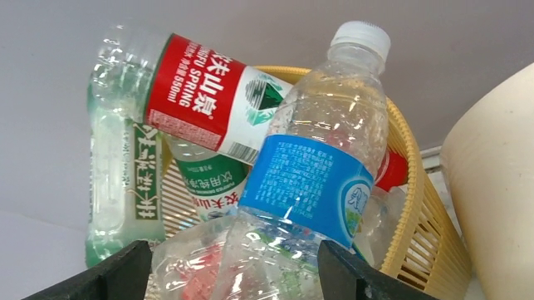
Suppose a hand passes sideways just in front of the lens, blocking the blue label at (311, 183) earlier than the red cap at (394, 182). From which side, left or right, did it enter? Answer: left
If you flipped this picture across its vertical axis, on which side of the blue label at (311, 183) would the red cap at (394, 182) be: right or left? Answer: left
